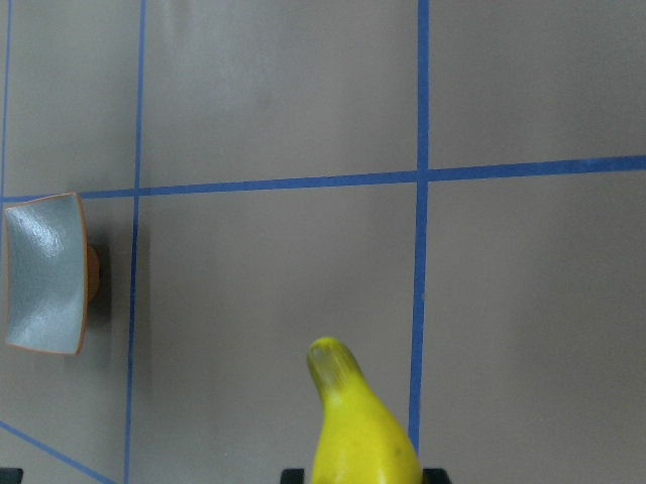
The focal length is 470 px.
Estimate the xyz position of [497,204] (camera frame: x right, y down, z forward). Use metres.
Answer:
(0.136, -0.028, 0.364)

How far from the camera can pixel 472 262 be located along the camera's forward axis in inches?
14.71

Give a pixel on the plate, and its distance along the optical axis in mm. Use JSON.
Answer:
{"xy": [45, 272], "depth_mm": 635}

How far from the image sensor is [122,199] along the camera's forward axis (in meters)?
0.638

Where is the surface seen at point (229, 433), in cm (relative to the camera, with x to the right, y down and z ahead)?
(-10.4, 21.5, 51.8)

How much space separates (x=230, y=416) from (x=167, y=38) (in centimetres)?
47.1

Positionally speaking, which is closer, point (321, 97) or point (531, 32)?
point (531, 32)

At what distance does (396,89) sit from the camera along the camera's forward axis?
0.415 m

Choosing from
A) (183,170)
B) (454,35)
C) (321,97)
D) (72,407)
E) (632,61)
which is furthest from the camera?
(72,407)

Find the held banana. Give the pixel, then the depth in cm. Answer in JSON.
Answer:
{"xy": [361, 438], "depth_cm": 15.1}

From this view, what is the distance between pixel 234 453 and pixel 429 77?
1.425 ft

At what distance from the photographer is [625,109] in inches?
12.54

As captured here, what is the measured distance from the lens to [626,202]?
1.041 ft

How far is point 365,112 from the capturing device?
0.431 metres

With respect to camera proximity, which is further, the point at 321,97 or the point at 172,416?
the point at 172,416

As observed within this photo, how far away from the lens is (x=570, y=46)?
1.109ft

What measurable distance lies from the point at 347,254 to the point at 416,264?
0.069 meters

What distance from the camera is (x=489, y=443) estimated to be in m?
0.363

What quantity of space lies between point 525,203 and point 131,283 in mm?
497
